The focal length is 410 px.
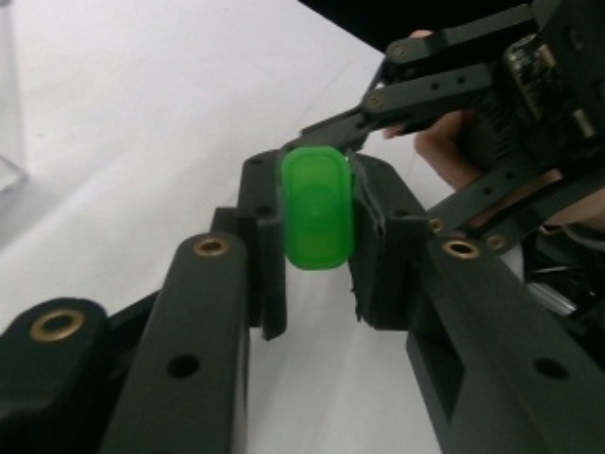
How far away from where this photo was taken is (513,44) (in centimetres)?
15.8

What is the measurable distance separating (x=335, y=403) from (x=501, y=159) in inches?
4.90

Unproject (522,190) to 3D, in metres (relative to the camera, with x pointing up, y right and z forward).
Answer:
(0.014, 0.086, 0.164)

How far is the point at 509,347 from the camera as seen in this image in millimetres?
58

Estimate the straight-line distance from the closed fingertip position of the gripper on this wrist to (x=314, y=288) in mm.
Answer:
118

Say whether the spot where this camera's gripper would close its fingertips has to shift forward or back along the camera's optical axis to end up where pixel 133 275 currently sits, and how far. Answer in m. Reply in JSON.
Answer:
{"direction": "forward", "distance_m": 0.073}

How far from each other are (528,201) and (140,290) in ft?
0.534

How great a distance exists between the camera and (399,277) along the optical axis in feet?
0.293

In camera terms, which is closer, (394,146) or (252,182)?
(252,182)

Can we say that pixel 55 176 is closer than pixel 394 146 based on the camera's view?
Yes

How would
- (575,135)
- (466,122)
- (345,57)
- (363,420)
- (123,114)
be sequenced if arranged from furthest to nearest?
(345,57)
(123,114)
(466,122)
(363,420)
(575,135)

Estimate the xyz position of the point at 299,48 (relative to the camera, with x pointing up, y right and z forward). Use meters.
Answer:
(0.165, -0.003, 0.377)

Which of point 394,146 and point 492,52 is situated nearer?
point 492,52

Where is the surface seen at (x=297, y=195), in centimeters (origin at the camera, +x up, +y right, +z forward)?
(0.8, -0.1, 10.1)

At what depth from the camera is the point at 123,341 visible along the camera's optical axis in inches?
2.85

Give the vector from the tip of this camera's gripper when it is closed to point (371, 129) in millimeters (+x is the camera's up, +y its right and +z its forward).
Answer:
(33, 26, 51)

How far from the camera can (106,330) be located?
0.064 m

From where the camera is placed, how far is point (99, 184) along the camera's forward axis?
0.201 metres

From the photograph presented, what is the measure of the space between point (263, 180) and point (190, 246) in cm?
2.9

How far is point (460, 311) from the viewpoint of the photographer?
6.6cm

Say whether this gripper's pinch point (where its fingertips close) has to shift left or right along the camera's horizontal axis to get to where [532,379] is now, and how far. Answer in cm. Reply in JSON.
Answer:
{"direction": "right", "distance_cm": 2.9}

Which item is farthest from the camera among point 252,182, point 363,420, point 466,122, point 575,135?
point 466,122

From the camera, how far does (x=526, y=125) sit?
15.6 cm

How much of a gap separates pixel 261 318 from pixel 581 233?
234 mm

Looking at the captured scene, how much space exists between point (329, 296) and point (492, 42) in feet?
0.448

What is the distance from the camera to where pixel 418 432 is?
0.193 m

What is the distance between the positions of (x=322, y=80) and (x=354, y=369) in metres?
0.254
